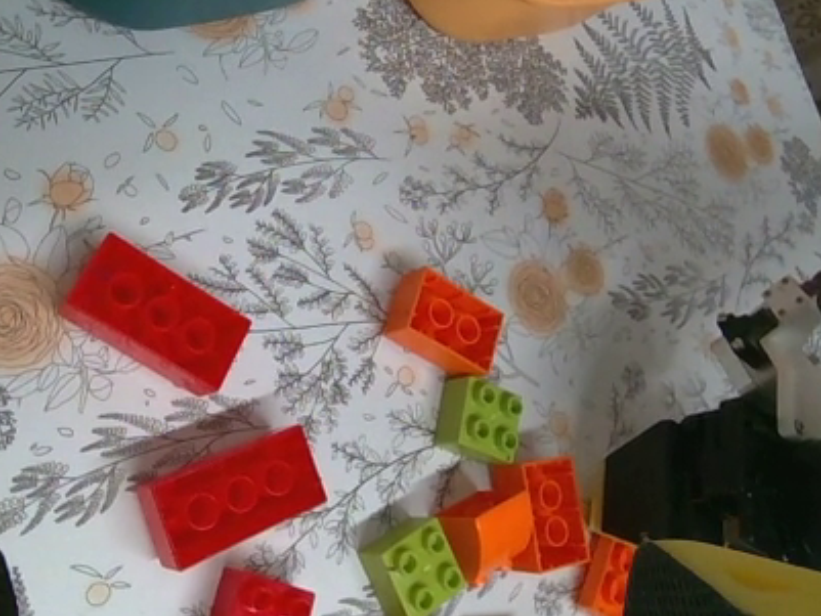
Operator: What direction, left or right, puts the gripper in line with the light green lego located at x=412, y=569?
Robot: right
Operator: Give me the range from the camera to the light green lego located at x=412, y=569. A rough figure will do.
Robot: 32 centimetres
